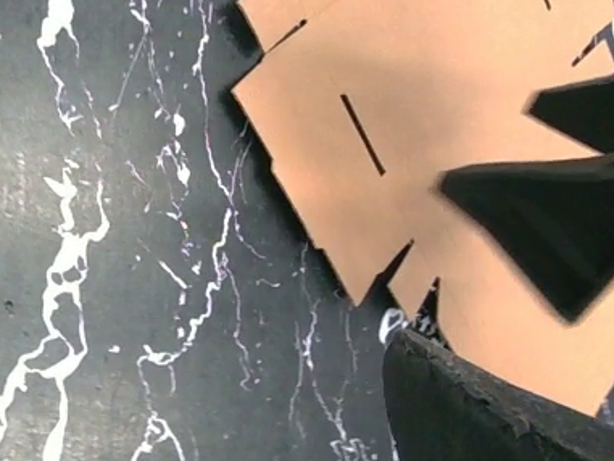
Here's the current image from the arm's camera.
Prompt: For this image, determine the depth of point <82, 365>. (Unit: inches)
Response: I'd estimate 10.6 inches.

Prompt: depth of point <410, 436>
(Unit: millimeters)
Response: It's roughly 134 millimeters from the lens.

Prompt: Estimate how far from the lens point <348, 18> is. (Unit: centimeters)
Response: It's about 37.3 centimeters away.

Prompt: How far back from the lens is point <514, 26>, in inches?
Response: Approximately 18.4 inches.

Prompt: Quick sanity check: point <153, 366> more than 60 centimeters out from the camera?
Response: No

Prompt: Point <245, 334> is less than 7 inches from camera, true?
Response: No

